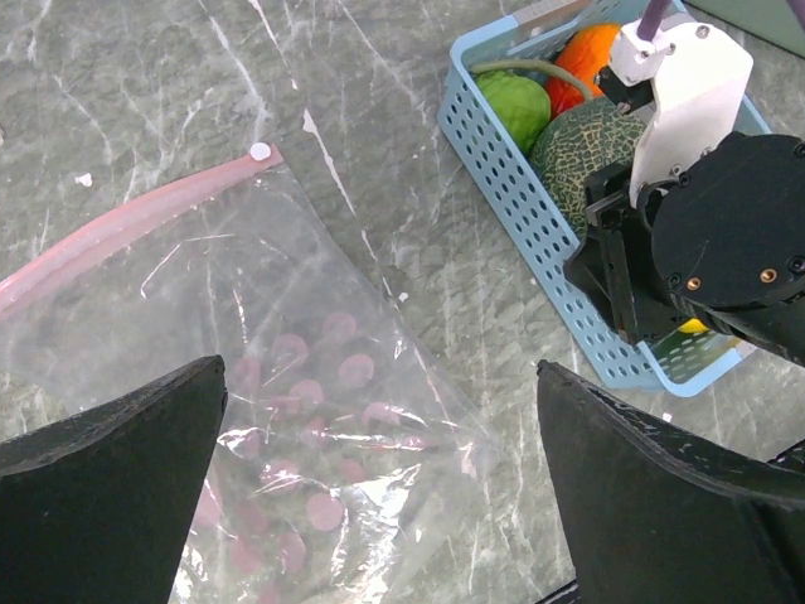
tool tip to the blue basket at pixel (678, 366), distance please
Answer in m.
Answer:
0.311 m
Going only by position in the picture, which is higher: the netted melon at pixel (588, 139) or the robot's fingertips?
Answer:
the netted melon at pixel (588, 139)
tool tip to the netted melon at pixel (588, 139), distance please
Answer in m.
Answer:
0.281 m
